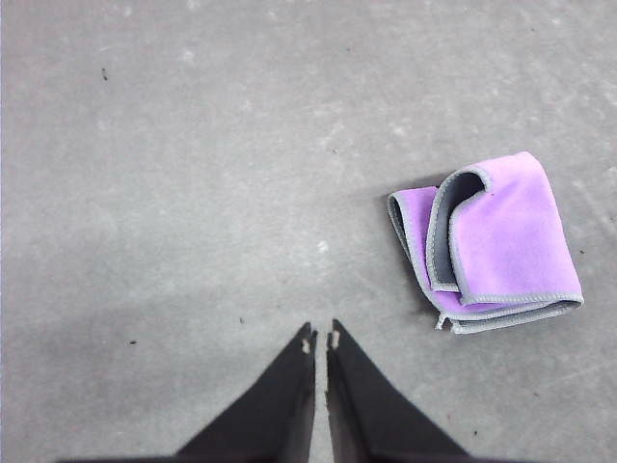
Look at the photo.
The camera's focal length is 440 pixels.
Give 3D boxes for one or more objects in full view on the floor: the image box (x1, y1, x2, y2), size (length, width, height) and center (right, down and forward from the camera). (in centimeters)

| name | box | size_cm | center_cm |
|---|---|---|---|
| purple cloth | [389, 152, 583, 333] | [12.4, 11.7, 7.0] | [14.1, 0.7, 33.1] |

